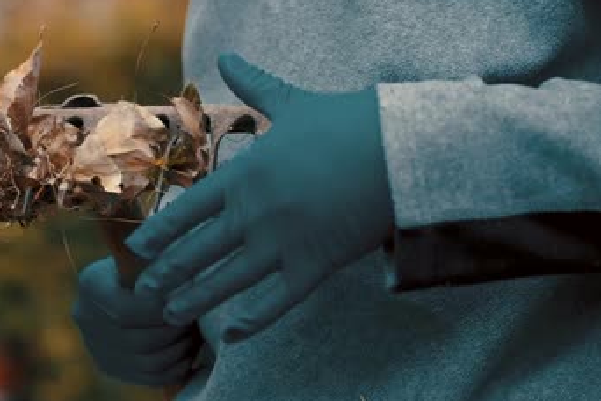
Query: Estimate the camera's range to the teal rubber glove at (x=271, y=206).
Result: around 1.25 metres
